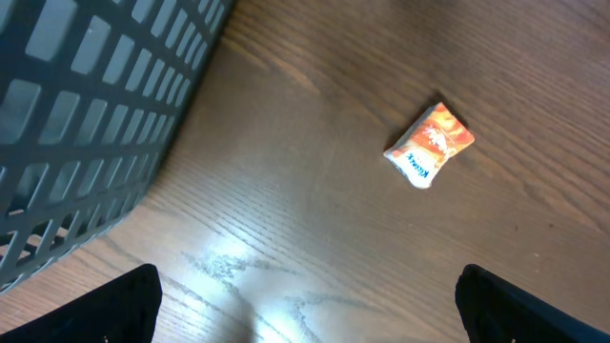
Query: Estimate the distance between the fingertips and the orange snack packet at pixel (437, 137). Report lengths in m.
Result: 0.25m
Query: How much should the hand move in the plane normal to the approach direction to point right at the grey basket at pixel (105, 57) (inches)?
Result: left by 4in, then up by 2in
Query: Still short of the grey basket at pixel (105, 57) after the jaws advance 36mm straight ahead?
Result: yes
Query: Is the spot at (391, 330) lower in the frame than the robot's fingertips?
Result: yes
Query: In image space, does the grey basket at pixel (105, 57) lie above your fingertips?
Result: yes
